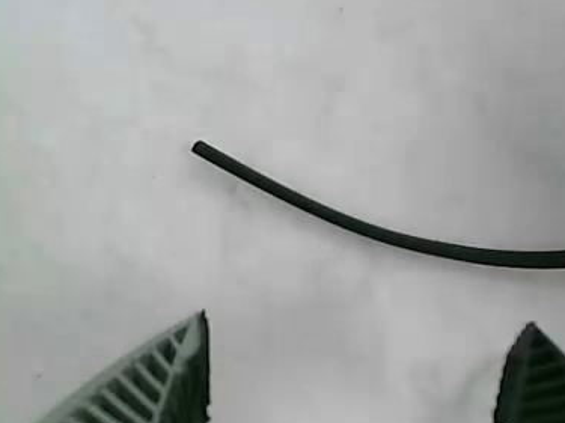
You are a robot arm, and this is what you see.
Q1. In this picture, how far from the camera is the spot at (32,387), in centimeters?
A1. around 17.5 cm

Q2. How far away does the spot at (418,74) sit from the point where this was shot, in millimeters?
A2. around 181 mm

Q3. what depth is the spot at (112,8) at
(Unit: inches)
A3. around 7.7 in

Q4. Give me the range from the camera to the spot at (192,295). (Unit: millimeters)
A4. around 175 mm

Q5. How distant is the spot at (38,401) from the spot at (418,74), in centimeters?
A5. around 13.1 cm

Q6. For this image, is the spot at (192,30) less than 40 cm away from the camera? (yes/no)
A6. yes

